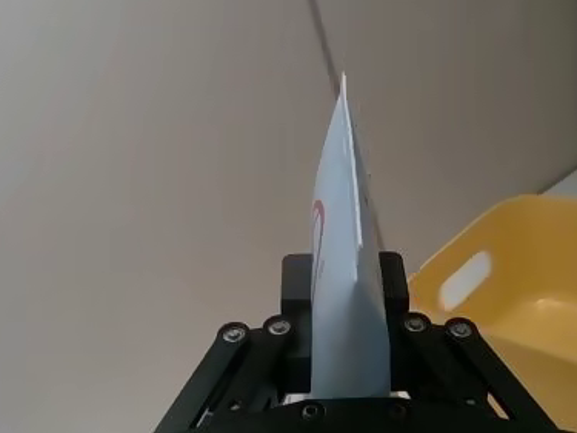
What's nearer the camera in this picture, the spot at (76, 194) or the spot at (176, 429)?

spot at (176, 429)

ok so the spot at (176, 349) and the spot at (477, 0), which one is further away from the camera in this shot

spot at (477, 0)

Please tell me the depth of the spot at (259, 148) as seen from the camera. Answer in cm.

59.1

